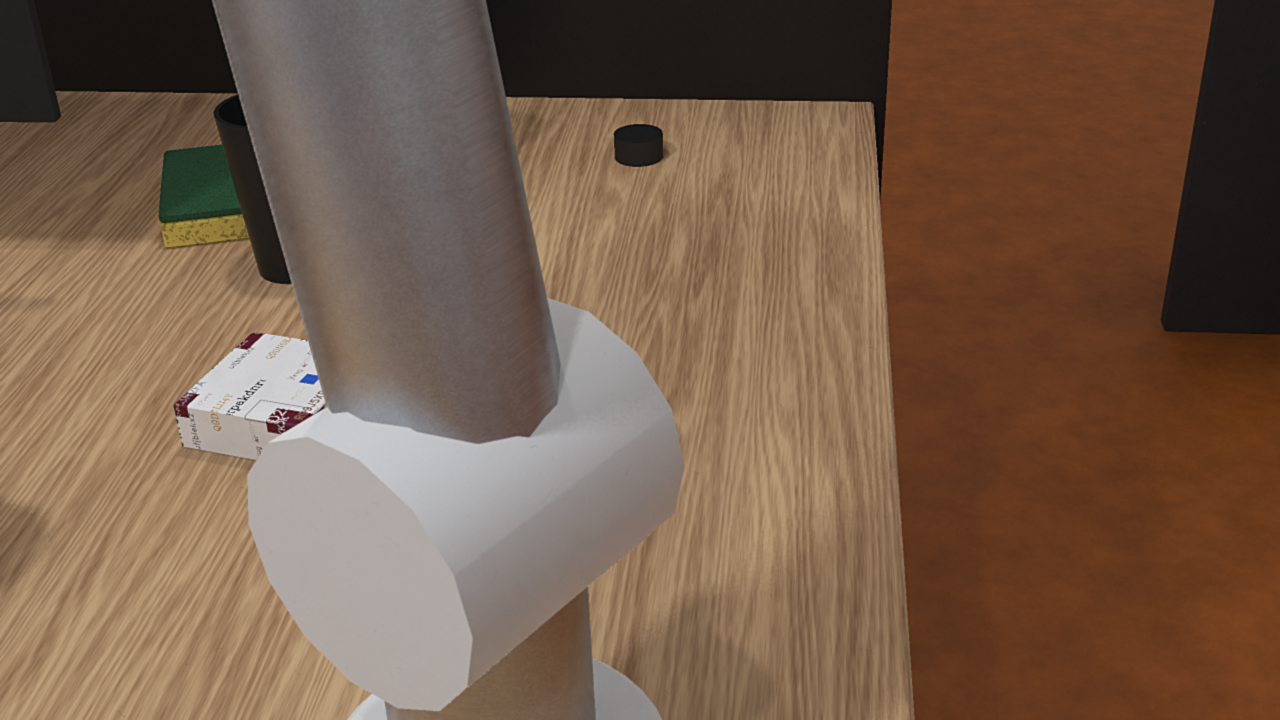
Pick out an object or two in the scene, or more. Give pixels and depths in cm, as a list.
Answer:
- box [251,397]: 80.6 cm
- cap [638,145]: 110.9 cm

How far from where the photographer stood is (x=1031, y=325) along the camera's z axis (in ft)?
8.070

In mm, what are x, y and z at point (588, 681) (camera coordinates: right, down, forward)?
(-18, 114, 541)

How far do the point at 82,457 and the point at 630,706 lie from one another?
0.375 metres

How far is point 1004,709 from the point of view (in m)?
1.722

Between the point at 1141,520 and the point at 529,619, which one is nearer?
the point at 529,619

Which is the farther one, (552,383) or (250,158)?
(250,158)

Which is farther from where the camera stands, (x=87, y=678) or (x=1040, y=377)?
(x=1040, y=377)

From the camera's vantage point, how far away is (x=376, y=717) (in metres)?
0.590

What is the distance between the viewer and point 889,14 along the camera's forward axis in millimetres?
1177

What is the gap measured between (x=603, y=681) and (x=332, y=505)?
0.180 m

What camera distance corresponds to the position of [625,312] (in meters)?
0.931

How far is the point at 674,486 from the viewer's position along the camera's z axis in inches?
20.56

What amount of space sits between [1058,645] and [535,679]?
1422 mm

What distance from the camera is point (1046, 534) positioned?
1993mm

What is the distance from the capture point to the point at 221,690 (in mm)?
655

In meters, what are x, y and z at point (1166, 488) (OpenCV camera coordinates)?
(0.713, 0.174, 2.072)

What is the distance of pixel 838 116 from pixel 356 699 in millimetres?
693
